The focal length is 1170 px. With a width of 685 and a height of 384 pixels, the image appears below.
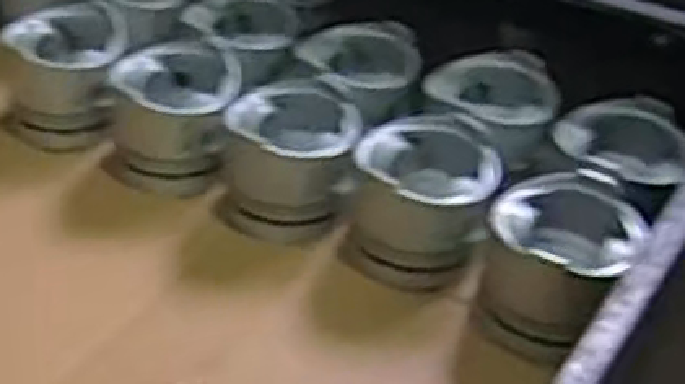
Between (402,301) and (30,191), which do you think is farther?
(30,191)

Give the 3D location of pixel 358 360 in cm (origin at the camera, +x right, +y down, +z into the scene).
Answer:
(1.2, 12.2, 84.7)

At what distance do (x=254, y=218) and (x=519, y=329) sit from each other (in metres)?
0.230

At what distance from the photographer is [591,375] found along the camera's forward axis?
600mm

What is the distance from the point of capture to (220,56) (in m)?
0.972

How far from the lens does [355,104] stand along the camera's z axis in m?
0.946

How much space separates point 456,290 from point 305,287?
4.44 inches

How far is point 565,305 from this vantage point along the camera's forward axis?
82.2 cm

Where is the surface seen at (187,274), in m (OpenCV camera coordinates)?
(-0.121, 0.064, 0.910)

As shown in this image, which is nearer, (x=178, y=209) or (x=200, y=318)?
(x=200, y=318)

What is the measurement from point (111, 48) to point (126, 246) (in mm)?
186

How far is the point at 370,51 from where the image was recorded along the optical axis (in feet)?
3.359

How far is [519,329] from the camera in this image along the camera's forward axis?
85.8 cm

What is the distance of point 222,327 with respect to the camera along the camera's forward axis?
0.859m

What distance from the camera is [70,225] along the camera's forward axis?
0.956m

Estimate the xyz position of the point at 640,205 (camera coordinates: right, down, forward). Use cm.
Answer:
(20.0, 1.0, 82.1)

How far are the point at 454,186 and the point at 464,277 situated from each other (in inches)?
2.78

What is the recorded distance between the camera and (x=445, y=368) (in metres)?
0.842

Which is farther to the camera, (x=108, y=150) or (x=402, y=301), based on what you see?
(x=108, y=150)

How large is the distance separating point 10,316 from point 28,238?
0.083 meters

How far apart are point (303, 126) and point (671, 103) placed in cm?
28.4
